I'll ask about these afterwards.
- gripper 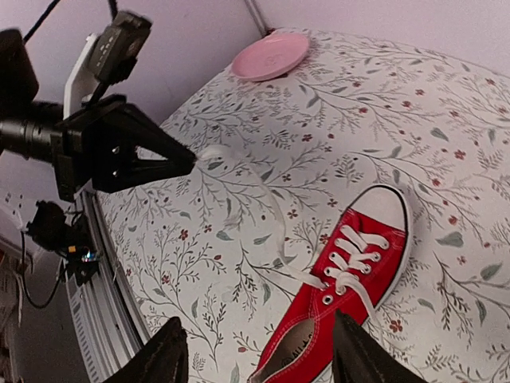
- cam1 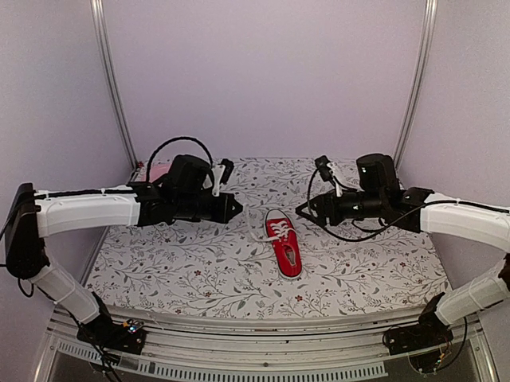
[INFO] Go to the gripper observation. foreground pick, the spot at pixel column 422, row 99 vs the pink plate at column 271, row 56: the spot at pixel column 422, row 99
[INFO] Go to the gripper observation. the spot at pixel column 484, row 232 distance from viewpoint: 230 mm
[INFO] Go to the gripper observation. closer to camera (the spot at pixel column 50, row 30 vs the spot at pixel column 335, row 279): the spot at pixel column 335, row 279
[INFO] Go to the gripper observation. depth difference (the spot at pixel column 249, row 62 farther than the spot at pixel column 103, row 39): 483 mm
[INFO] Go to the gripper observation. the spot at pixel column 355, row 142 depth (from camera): 378 mm
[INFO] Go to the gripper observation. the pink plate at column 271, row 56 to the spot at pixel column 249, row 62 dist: 57 mm
